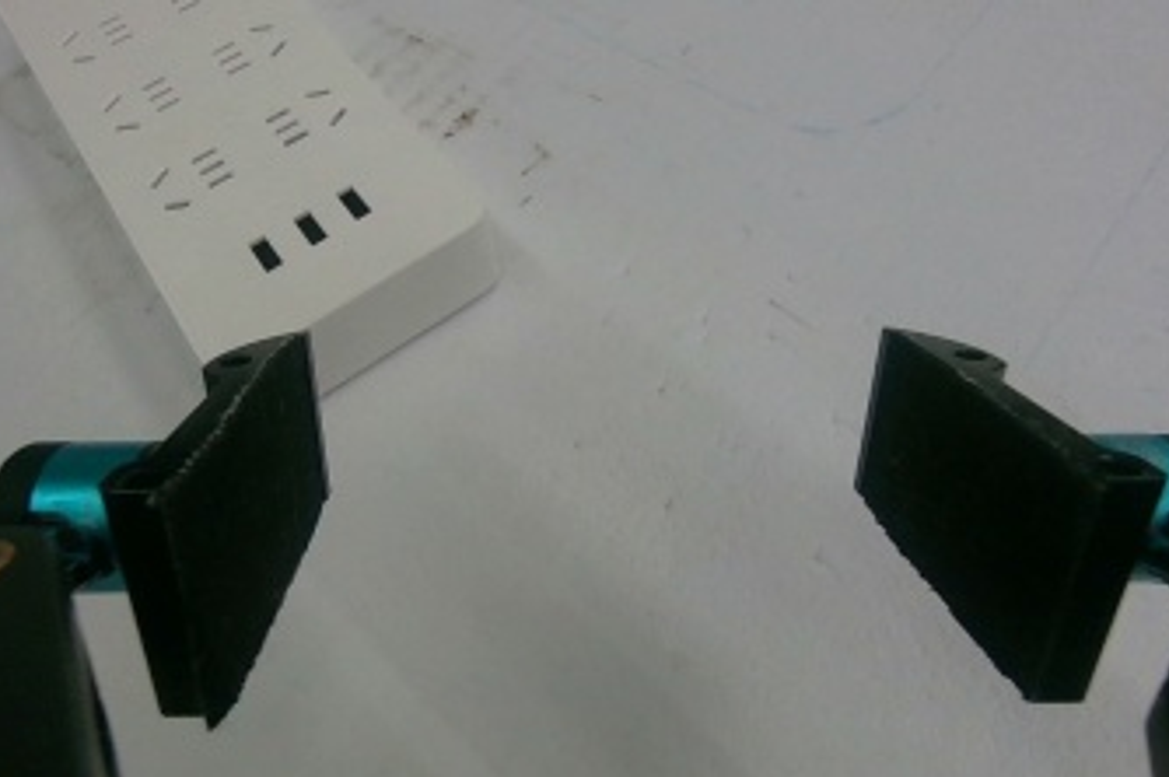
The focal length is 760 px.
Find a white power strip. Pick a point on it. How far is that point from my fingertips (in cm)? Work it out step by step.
Where the fingertips would meet: at (591, 463), depth ≈ 11.2 cm
White power strip: at (302, 218), depth ≈ 21.0 cm
Forward = object depth − fingertip depth = 21.0 − 11.2 = 9.8 cm
Right of the fingertips ≈ -7.2 cm
Down from the fingertips ≈ -6.2 cm
Total distance = √(forward² + right² + down²) = √(9.8² + (-7.2)² + (-6.2)²) = 13.6 cm
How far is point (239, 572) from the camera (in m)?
0.086
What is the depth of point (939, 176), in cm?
23.5
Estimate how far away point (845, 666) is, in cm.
17.2
